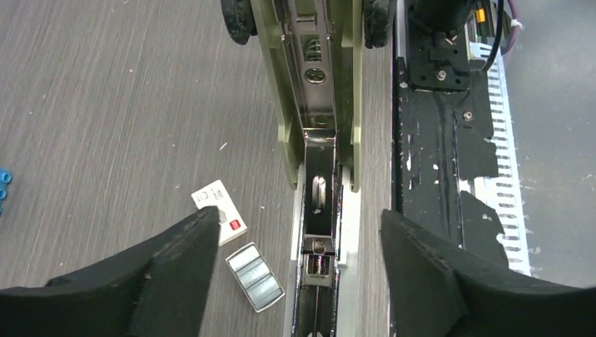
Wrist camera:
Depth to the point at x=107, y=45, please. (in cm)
Around 40.4 cm.
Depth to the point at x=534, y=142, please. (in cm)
Around 39.4 cm.
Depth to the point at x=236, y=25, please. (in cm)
Around 9.4 cm.
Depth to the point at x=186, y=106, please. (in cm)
Around 38.6 cm.
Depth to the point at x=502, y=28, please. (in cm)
Around 43.9 cm.
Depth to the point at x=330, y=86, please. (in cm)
Around 10.9 cm.
